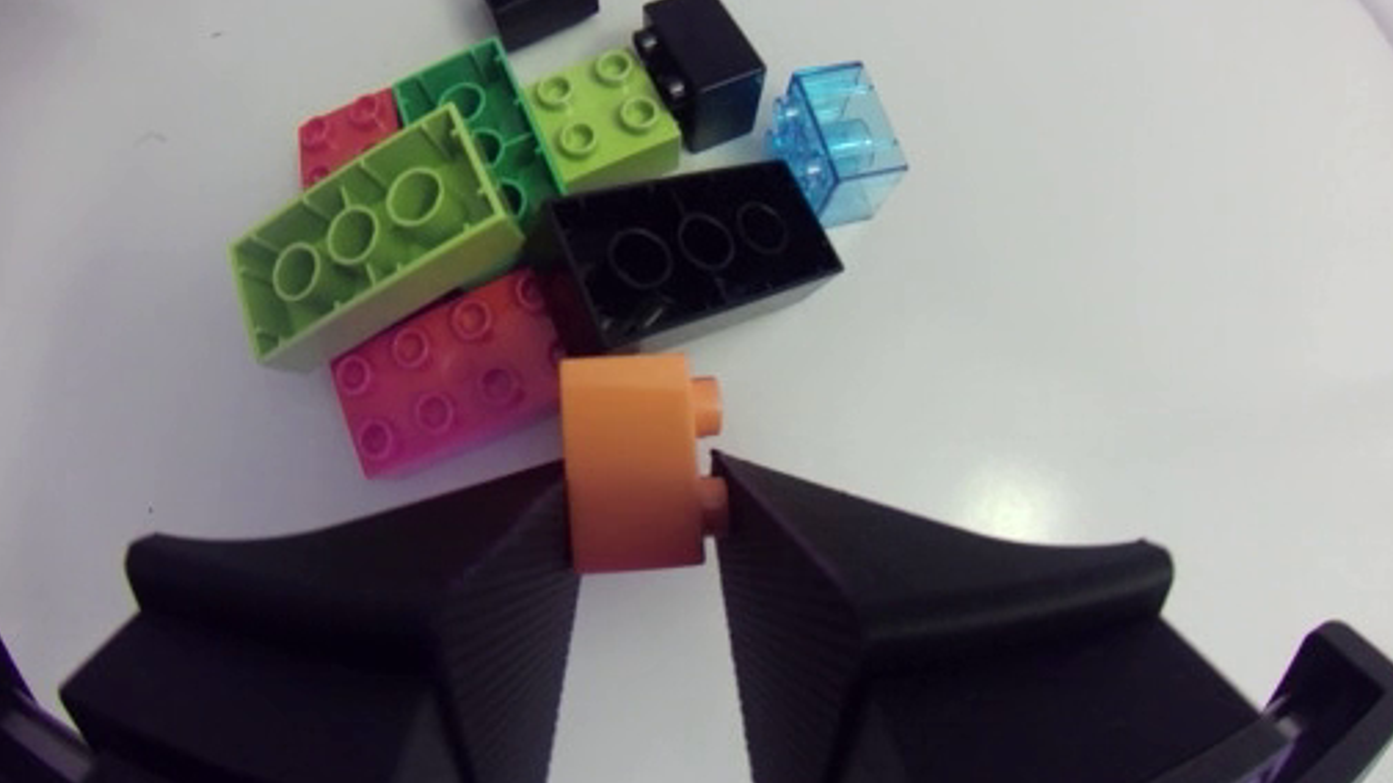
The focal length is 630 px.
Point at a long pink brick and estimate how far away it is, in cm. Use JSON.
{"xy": [451, 370], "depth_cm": 13.5}
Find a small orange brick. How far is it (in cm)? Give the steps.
Position in the image: (638, 461)
Edge pixels: (636, 353), (652, 570)
Span in the image = √((652 - 636)² + (570 - 353)²) = 218 px
True span ≈ 3.8 cm
Distance from the camera = focal length × true span / span in the image = 630 × 3.8 / 218 = 11.0 cm
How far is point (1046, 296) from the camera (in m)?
0.158
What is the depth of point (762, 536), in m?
0.080
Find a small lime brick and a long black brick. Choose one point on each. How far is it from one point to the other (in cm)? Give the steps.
Small lime brick: pixel (602, 111), depth ≈ 15.2 cm
Long black brick: pixel (685, 255), depth ≈ 12.6 cm
Difference in the image plane ≈ 4.3 cm
Depth difference = 15.2 - 12.6 = 2.6 cm
Total distance = √(difference in the image plane² + depth difference²) = √(4.3² + 2.6²) = 5.0 cm
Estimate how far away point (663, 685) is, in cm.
13.4
